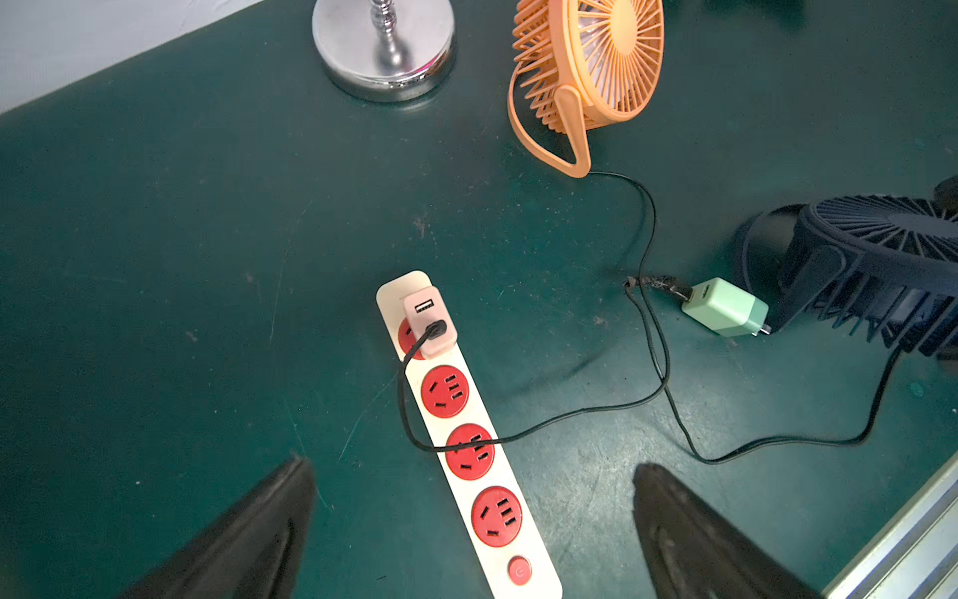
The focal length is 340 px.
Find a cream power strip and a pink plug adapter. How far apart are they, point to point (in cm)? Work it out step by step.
Cream power strip: at (494, 508), depth ≈ 23.6 cm
Pink plug adapter: at (424, 306), depth ≈ 21.9 cm
Difference across the image ≈ 14.1 cm
Depth difference = 23.6 - 21.9 = 1.7 cm
Distance = sqrt(difference across the image^2 + depth difference^2) = sqrt(14.1^2 + 1.7^2) = 14.2 cm
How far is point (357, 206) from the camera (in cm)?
31.1
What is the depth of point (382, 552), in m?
0.253
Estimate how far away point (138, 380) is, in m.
0.270
